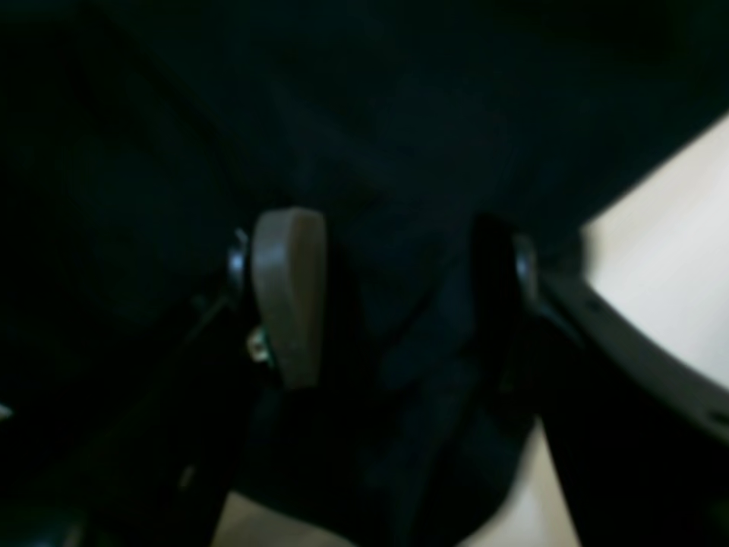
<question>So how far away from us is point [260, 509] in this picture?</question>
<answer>Close to 5.6 inches.</answer>
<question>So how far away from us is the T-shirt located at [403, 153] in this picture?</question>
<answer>Close to 4.7 inches.</answer>
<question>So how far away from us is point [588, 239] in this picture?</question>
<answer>Close to 5.8 inches.</answer>
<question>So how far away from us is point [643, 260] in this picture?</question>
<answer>Close to 6.0 inches.</answer>
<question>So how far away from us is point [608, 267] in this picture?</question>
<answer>Close to 5.9 inches.</answer>
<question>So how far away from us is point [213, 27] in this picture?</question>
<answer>Close to 4.4 inches.</answer>
